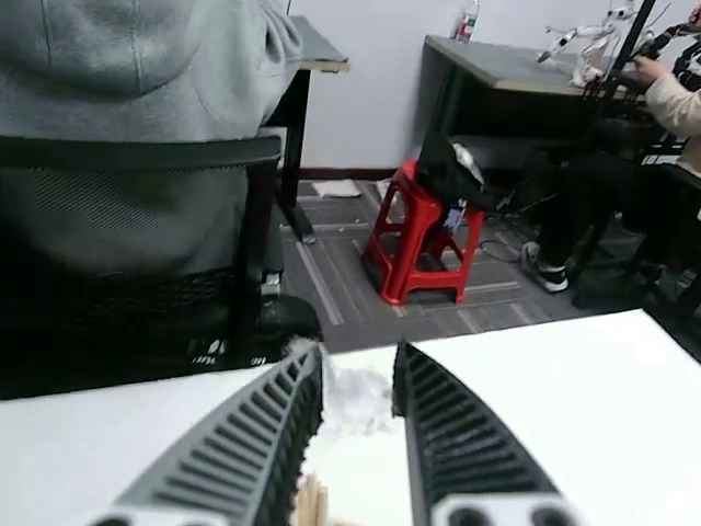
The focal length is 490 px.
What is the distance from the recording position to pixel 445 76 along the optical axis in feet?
7.310

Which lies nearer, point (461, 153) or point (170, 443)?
point (170, 443)

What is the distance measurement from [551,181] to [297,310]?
169.8 cm

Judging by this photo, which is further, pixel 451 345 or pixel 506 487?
pixel 451 345

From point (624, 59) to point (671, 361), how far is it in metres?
1.531

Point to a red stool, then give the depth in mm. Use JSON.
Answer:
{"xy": [421, 235], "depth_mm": 1602}

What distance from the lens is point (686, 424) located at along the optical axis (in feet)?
1.728

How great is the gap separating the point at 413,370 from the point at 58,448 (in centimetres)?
39.7

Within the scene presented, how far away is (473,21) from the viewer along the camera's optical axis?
2.190 metres

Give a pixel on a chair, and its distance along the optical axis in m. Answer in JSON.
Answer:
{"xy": [130, 163], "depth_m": 0.509}

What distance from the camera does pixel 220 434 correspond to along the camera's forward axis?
9.3 centimetres

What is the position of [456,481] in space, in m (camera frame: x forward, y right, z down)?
(0.085, 0.018, 0.037)

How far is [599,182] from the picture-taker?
1.791m

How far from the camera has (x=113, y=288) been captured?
0.690m

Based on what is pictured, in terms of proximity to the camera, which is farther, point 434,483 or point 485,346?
point 485,346

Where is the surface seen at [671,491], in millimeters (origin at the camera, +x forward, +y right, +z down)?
(458, 298, 213)

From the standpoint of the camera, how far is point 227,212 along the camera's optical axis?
0.667 m

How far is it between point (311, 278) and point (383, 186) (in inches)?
33.66

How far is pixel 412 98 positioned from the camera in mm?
2308
